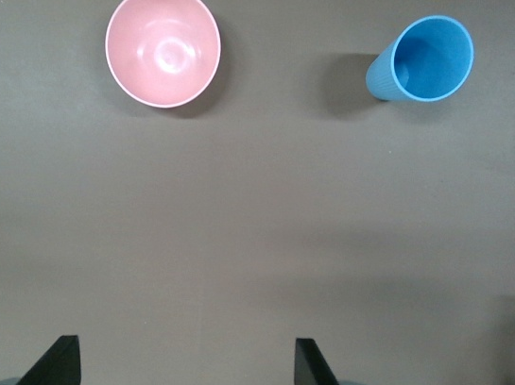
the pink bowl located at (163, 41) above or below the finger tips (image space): Above
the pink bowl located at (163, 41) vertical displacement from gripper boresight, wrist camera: Up by 24.1 centimeters
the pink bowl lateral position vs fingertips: Left by 5.2 centimeters
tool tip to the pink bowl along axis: 32.7 centimeters
